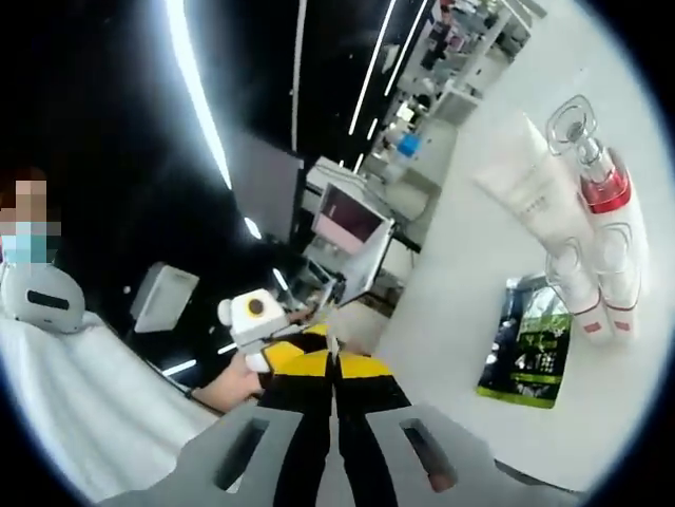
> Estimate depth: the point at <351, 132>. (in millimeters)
That's 4505 mm.
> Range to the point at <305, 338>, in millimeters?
235 mm or so.
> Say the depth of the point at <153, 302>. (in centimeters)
Depth: 193 cm.
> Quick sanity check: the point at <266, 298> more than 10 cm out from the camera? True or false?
true
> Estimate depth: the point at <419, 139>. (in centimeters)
That's 258 cm.
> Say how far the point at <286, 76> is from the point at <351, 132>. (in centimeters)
About 247 cm.
